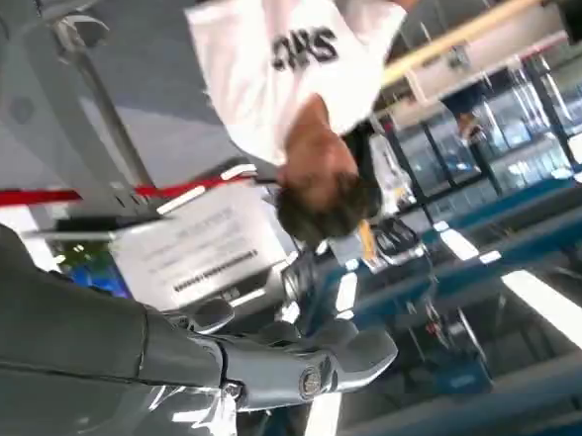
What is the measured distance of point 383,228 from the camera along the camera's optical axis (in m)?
2.136

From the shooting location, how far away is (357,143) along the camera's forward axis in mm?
2094

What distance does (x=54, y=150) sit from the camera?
1417 mm

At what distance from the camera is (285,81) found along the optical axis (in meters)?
0.935

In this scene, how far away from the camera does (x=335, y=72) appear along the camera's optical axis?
98.7 centimetres

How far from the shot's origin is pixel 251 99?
88.5 centimetres

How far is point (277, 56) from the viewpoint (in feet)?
3.036

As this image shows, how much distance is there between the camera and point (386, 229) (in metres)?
2.139

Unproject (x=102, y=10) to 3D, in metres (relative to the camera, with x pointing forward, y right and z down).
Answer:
(1.908, -0.851, -0.938)

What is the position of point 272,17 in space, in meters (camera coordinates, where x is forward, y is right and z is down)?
(0.904, -0.039, -0.424)

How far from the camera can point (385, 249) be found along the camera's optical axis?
2136mm

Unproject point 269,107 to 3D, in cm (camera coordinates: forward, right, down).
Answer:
(92.5, -4.7, -23.9)
